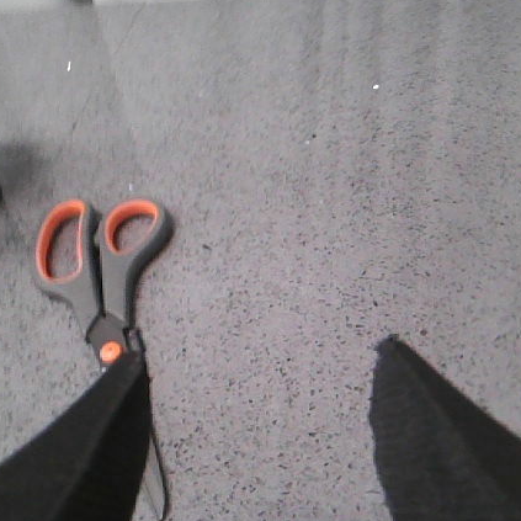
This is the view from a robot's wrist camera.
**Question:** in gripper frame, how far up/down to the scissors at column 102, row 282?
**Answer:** Down 6.9 cm

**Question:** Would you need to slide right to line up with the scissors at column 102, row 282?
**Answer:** Nope

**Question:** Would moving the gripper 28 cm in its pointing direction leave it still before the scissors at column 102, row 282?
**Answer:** Nope

